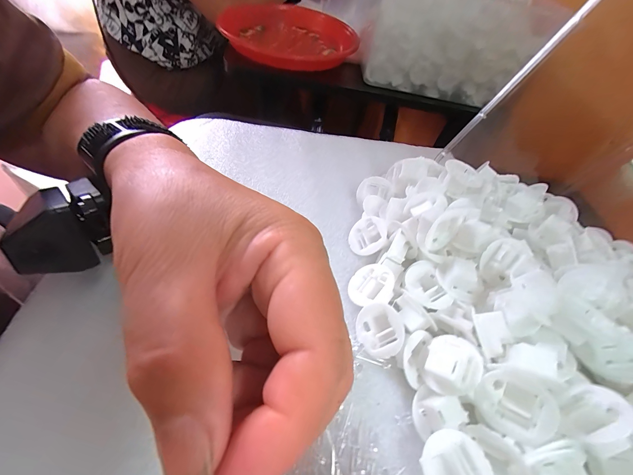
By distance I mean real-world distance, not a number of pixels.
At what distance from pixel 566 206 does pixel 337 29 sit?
49.4cm

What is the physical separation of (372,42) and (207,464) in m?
0.516

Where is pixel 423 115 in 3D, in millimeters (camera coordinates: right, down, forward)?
(184, -211, 494)

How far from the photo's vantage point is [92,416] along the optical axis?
0.461 feet

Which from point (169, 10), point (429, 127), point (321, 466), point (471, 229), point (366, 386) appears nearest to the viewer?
point (321, 466)

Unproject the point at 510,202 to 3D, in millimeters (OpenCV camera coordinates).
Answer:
(167, -30, 247)

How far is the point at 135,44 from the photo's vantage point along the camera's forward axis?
649 millimetres

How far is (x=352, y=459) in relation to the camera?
143 millimetres

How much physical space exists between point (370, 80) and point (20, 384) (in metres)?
0.519

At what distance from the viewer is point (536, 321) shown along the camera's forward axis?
0.160 meters

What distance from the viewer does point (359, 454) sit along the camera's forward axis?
145 mm

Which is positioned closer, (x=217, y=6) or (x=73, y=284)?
(x=73, y=284)

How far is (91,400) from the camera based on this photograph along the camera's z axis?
0.475ft

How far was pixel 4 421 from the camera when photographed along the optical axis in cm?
13.4

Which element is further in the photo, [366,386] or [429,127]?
[429,127]

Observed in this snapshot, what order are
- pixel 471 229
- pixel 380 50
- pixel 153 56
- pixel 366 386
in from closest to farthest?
pixel 366 386 → pixel 471 229 → pixel 380 50 → pixel 153 56

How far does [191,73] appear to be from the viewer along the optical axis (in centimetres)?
69.9

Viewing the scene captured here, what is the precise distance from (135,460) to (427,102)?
0.547 meters

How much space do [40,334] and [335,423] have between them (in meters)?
0.169

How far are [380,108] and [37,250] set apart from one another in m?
0.489

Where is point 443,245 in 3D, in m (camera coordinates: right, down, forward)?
(0.095, 0.006, 0.214)

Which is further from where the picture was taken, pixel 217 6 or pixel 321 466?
pixel 217 6

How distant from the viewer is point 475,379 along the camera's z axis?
0.151m
